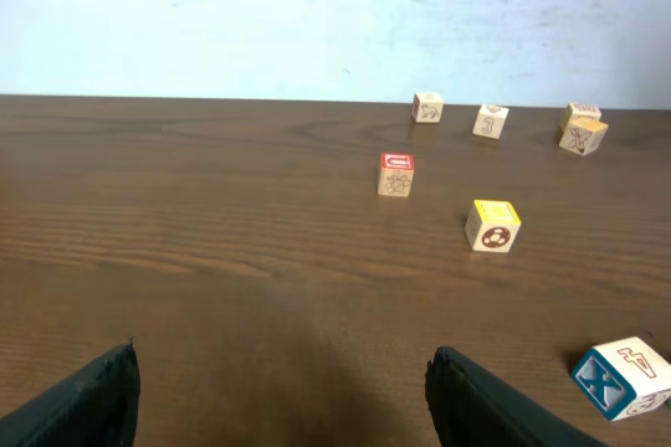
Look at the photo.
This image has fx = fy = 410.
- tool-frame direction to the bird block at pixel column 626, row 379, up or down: down
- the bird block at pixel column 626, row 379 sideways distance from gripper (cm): right by 17.7
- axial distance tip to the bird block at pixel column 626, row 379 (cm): 7.9
